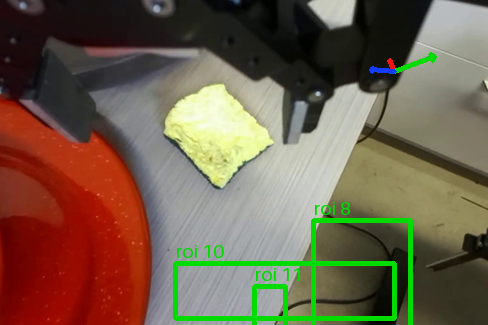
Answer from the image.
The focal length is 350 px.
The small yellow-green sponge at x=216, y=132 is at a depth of 237mm.
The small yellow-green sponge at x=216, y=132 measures 65mm across.
